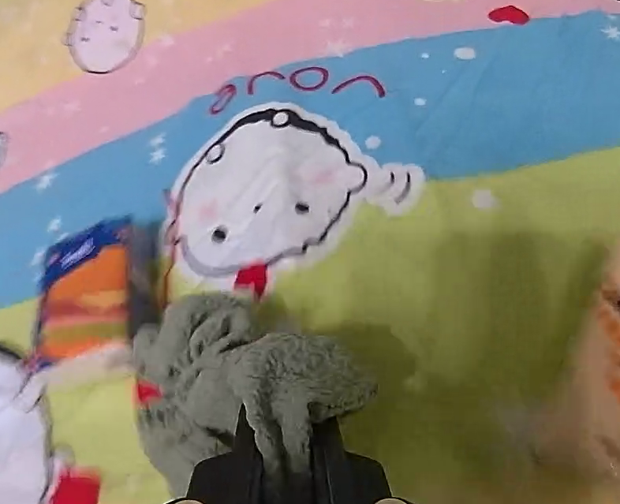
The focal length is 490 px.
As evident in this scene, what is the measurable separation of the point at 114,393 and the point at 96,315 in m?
0.037

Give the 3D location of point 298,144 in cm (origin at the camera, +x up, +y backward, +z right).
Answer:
(5.4, -23.9, -0.5)

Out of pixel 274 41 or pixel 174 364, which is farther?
pixel 274 41

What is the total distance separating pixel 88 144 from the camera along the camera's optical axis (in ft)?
1.038

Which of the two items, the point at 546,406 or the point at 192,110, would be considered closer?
the point at 546,406

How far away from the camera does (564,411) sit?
11.5 centimetres

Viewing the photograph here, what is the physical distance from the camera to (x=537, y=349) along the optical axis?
151 mm

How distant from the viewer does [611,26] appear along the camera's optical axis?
9.38 inches

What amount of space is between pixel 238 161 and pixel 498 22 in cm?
18.5

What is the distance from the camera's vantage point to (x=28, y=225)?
285mm

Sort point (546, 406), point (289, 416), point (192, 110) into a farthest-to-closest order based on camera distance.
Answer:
point (192, 110)
point (546, 406)
point (289, 416)

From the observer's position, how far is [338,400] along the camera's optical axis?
108 mm

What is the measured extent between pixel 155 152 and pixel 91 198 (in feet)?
0.160

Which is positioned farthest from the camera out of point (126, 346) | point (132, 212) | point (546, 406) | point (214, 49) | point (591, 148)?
point (214, 49)

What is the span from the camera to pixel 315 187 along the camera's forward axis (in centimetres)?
22.2

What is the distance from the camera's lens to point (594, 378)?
11.6 cm

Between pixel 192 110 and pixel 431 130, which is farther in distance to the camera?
pixel 192 110

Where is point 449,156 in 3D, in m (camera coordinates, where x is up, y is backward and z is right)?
(0.044, -0.212, 0.063)

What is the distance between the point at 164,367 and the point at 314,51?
22.3 centimetres

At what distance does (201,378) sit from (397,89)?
18.4 centimetres

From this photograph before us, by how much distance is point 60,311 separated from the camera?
188 millimetres

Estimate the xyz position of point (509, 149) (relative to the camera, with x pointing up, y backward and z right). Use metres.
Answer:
(0.048, -0.206, 0.091)

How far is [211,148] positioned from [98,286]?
10.6 centimetres
